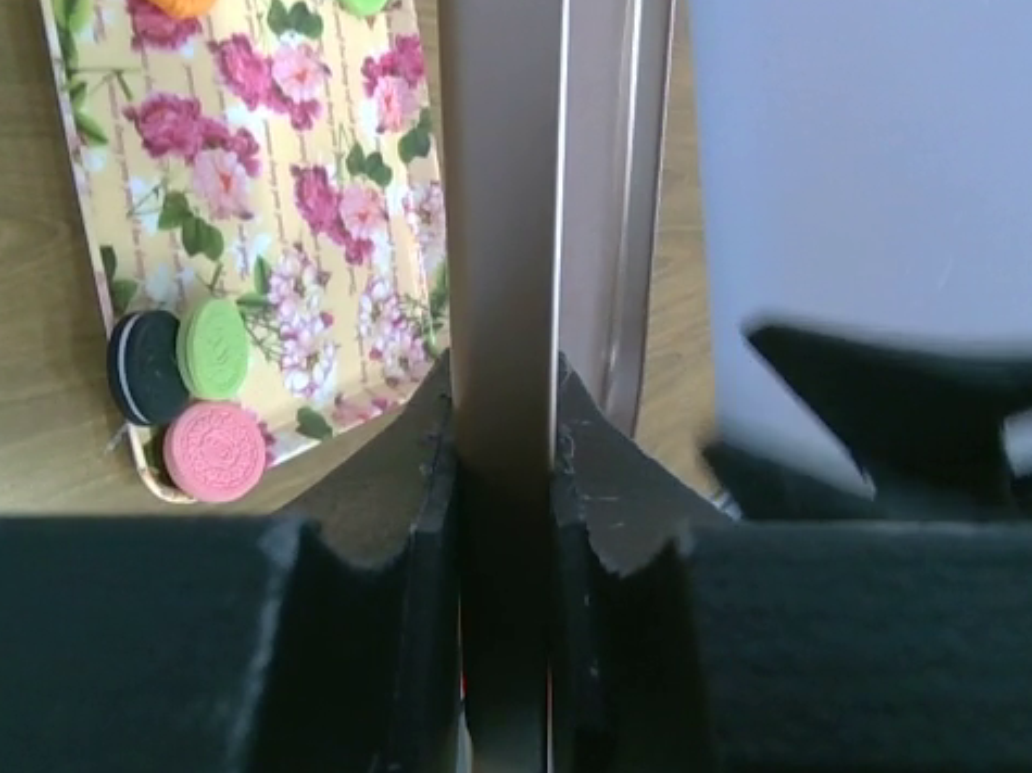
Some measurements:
<question>Which way, left or right, is the correct direction to pan the camera to centre the floral tray @ <253, 140>? Answer in JSON.</question>
<answer>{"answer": "left"}</answer>
<question>Which side of the floral tray @ <253, 140> would you tap to send it toward the middle of the picture, left or right? Answer in JSON.</question>
<answer>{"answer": "left"}</answer>
